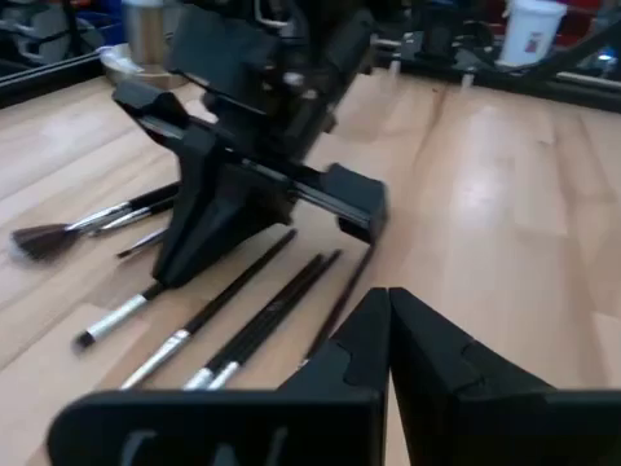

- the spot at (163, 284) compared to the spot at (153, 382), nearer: spot at (153, 382)
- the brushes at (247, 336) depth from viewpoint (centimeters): 21.8
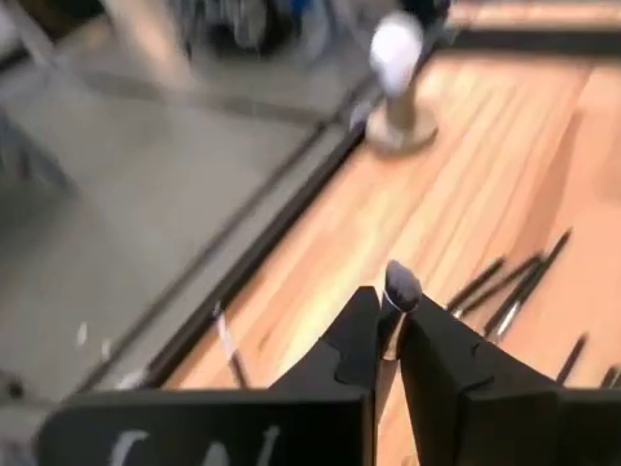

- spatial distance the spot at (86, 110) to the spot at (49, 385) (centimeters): 229.9
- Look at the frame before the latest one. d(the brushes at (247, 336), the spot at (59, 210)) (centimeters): 17.4
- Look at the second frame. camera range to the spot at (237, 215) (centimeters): 196.1
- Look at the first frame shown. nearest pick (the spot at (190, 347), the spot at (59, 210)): spot at (190, 347)
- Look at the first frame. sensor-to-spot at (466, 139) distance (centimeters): 43.8
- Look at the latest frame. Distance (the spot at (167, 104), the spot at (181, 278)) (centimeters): 163.4
